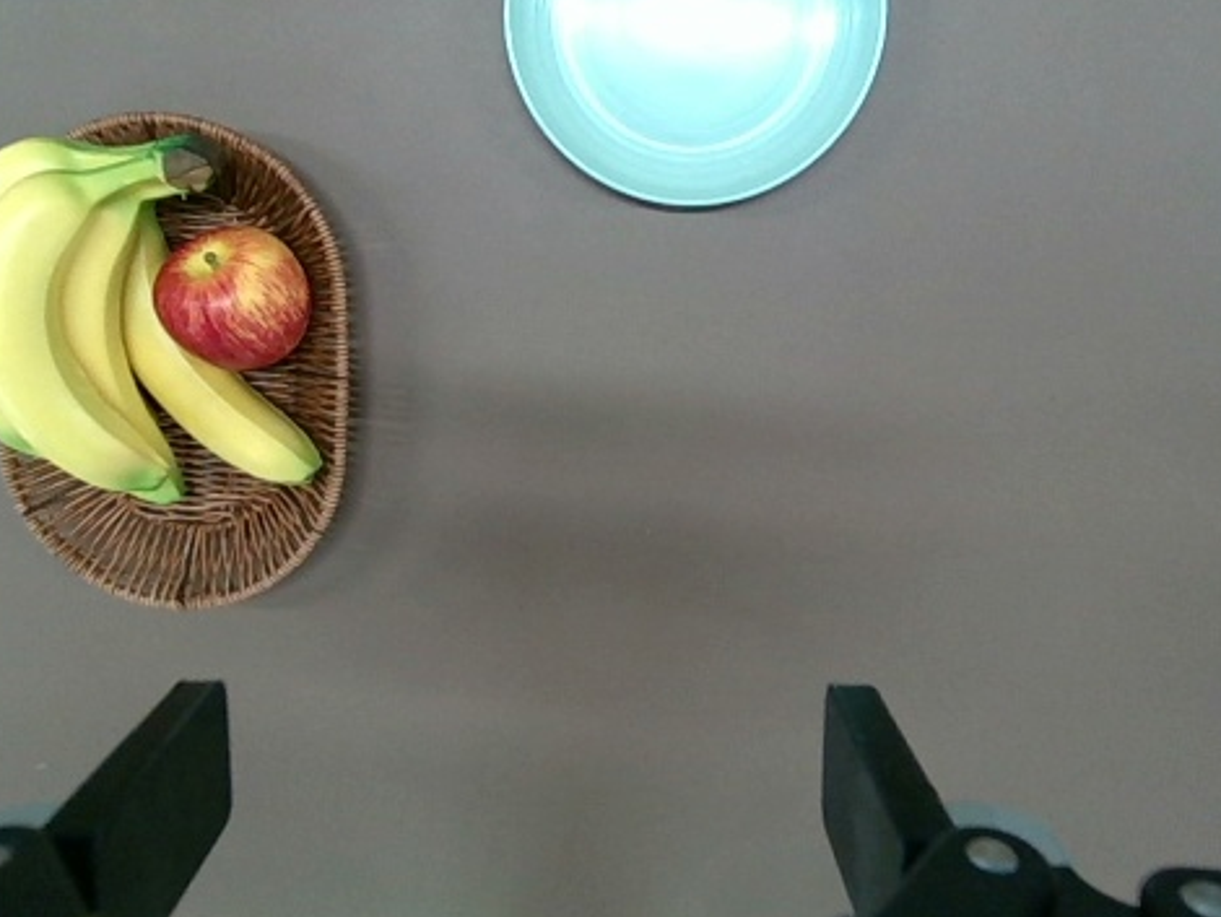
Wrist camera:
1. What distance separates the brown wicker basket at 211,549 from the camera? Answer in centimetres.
59.1cm
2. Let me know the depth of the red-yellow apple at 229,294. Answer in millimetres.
508mm
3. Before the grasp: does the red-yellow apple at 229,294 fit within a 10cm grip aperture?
yes
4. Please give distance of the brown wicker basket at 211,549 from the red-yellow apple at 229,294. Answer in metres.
0.174m
